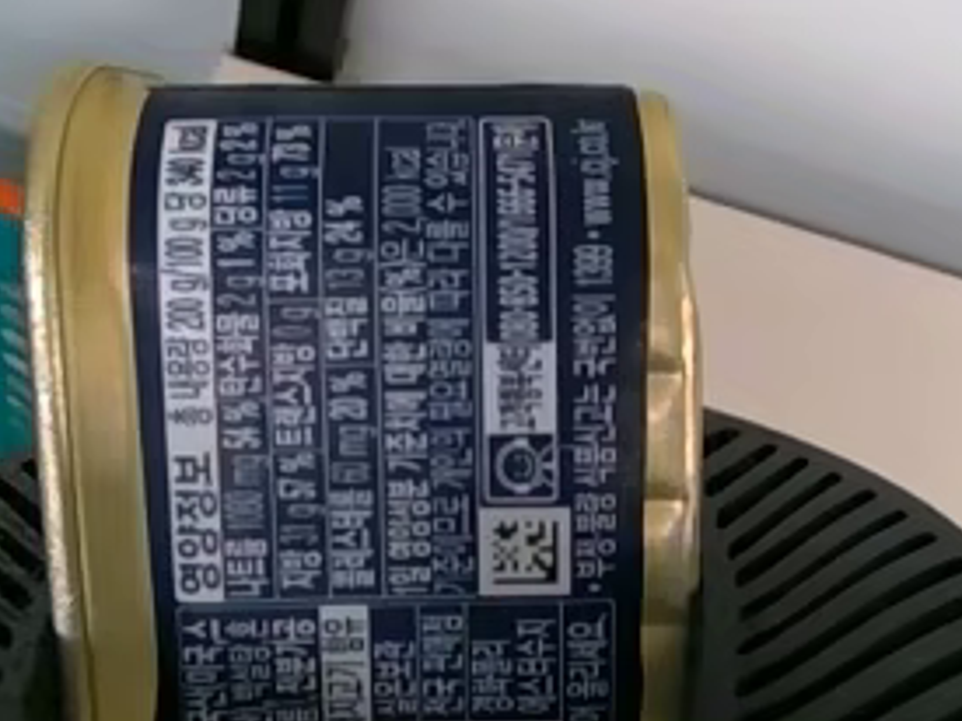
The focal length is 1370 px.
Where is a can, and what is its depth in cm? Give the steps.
Position in the image: (372, 404)
Edges: (59, 617), (694, 576)
Size in pixels = √((694 − 59)² + (617 − 576)²) = 636 px
True size ≈ 4.7 cm
Depth = focal length × true size / size in pixels = 1370 × 4.7 / 636 = 10.1 cm
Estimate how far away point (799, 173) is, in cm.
61.6
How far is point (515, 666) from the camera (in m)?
0.102
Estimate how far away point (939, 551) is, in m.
0.106
